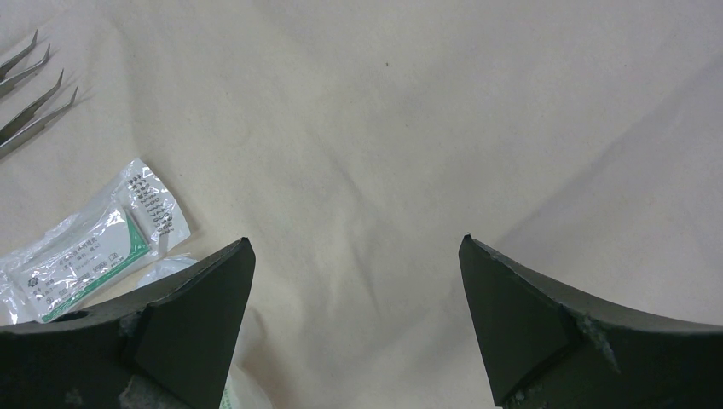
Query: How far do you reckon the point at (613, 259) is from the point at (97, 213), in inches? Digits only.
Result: 13.3
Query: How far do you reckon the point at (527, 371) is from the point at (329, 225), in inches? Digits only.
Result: 6.4
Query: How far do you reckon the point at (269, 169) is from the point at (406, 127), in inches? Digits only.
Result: 3.7
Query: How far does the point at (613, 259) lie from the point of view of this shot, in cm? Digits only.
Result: 24.8
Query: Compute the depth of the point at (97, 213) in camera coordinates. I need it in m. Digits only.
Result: 0.230
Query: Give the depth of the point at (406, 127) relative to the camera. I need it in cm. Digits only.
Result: 24.2
